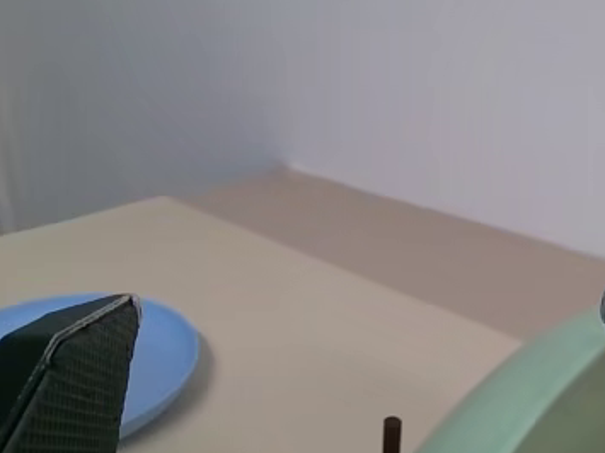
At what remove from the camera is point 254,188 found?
0.87 meters

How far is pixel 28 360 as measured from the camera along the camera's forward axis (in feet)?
0.23

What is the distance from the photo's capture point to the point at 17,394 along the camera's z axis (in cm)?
6.6

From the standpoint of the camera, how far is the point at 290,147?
35.95 inches

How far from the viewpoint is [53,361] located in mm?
71

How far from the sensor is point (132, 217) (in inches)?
30.68

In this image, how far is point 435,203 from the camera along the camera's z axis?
77.9 cm
